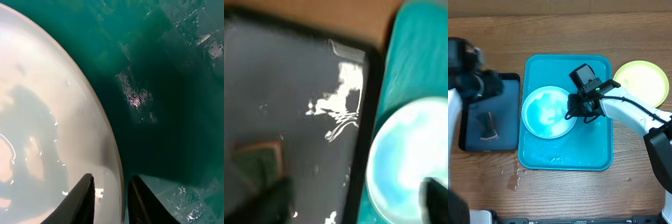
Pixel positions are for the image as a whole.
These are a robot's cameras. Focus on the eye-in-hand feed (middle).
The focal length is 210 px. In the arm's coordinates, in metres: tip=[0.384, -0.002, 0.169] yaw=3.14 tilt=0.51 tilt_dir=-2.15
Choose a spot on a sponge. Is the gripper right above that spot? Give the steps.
Sponge: pixel (259, 160)
Where the gripper would land: (318, 136)
Error right in the picture ~ -0.064 m
Error up in the picture ~ -0.020 m
Picture right, in the arm's axes = (cos(yaw), sin(yaw)) = (cos(3.14), sin(3.14)) = (-1.000, 0.002)
Picture up, in the arm's axes = (-sin(yaw), cos(yaw)) = (-0.002, -1.000)
Move = error right * picture right + error up * picture up = -0.064 * (-1.000, 0.002) + (-0.020) * (-0.002, -1.000) = (0.064, 0.020) m
Target = tip + move = (0.384, -0.002) + (0.064, 0.020) = (0.448, 0.018) m
Distance to move = sqrt(0.064**2 + 0.020**2) = 0.067 m
Lined up (within 0.02 m)? 0.067 >= 0.02, so no
